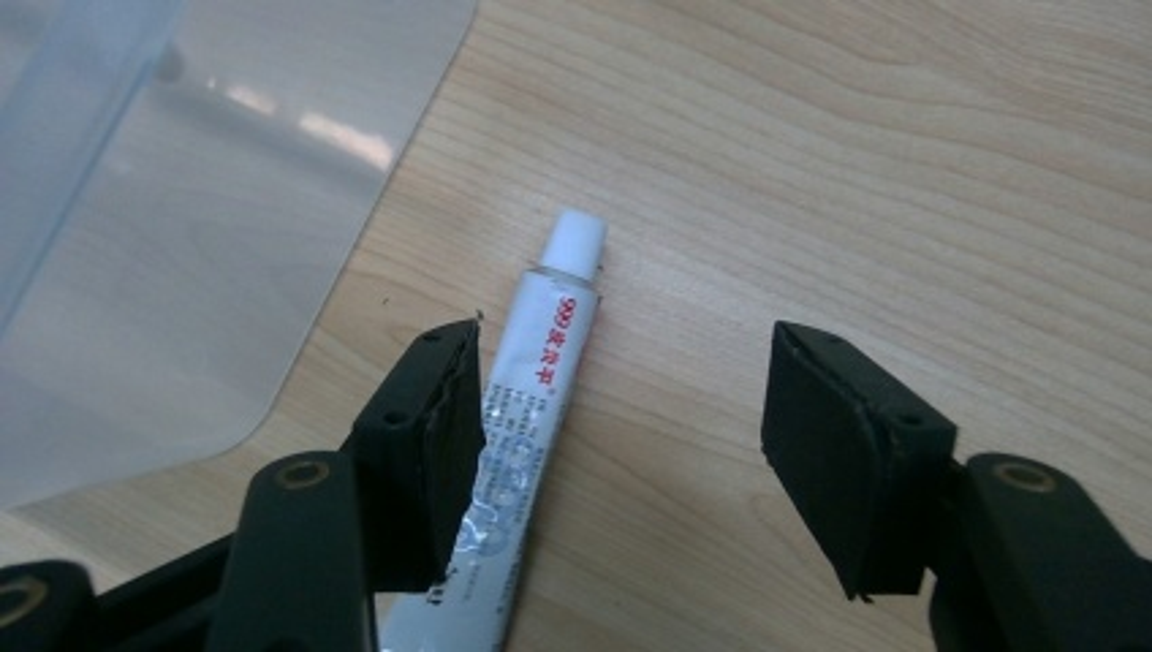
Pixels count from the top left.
Question: The white cap near <574, 248>: how wide? Tell me briefly.
Answer: I'd estimate 1.3 cm.

Question: Guess how far the small white tube near <449, 618> is from the lens. Tell me briefly.
Answer: 14.5 cm from the camera.

Question: I need the actual distance from the white cap near <574, 248> to the small white tube near <449, 618>, not the on-screen one. Tell me briefly.
Answer: roughly 9.9 cm

